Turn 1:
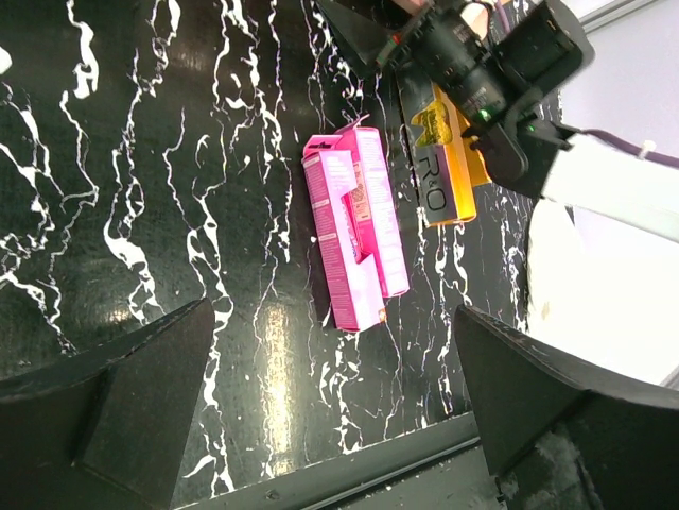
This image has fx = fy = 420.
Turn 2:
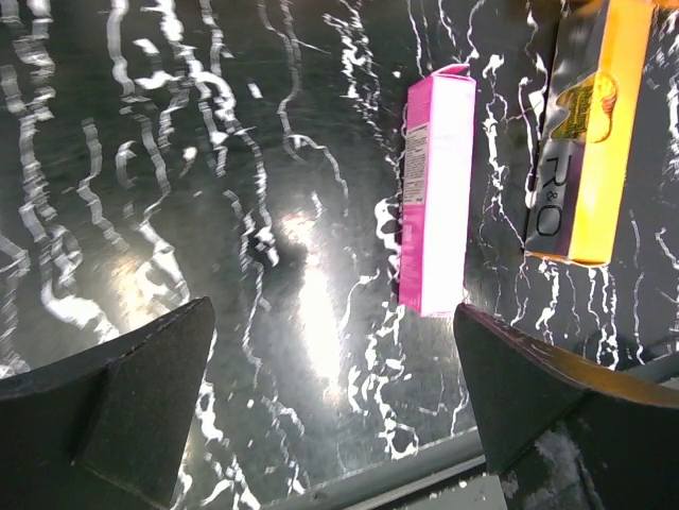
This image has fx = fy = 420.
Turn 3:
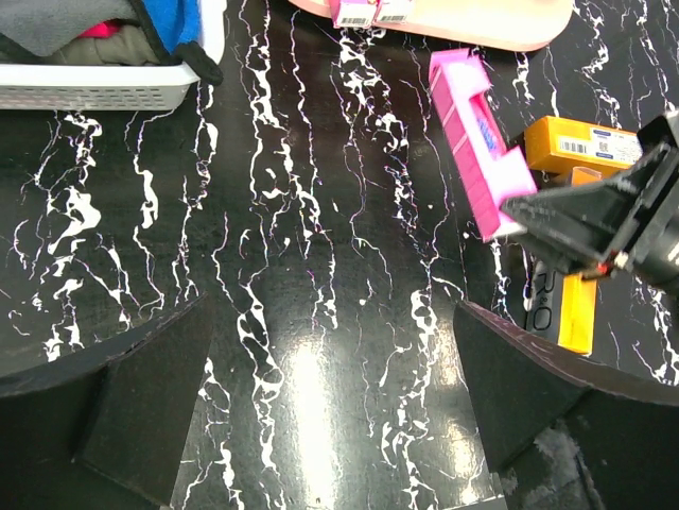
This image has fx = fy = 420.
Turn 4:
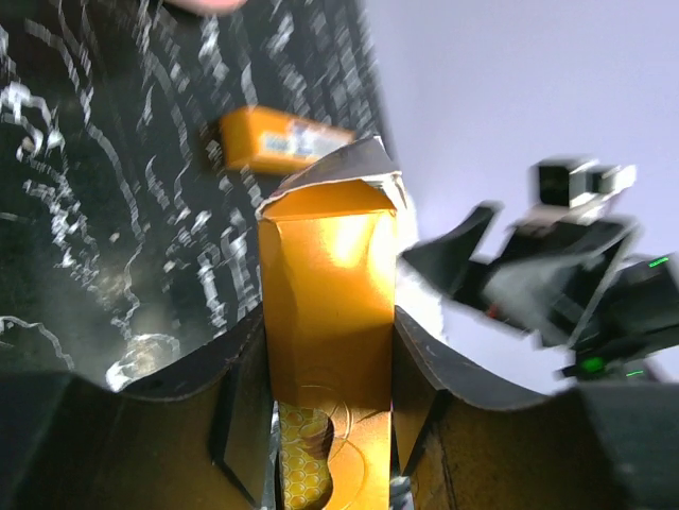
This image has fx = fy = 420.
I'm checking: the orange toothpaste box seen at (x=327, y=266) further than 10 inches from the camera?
No
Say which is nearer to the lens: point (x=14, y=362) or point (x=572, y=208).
Point (x=14, y=362)
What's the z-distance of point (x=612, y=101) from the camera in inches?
About 24.0 inches
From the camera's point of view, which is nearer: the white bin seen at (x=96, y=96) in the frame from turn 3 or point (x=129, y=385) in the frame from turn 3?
Point (x=129, y=385) in the frame from turn 3
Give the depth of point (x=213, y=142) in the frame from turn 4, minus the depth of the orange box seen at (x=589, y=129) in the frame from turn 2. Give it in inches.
4.1 inches
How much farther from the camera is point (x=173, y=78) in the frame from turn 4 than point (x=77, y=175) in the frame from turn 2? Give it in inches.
4.3 inches
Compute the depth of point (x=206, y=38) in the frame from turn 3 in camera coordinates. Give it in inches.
About 11.5 inches
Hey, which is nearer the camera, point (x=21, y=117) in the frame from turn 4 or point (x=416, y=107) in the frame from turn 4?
Point (x=21, y=117) in the frame from turn 4
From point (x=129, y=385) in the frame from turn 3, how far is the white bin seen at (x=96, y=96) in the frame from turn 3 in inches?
About 12.3 inches
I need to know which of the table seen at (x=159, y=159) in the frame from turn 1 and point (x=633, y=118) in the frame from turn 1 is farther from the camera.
Point (x=633, y=118) in the frame from turn 1
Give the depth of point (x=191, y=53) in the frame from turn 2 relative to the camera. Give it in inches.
About 10.2 inches
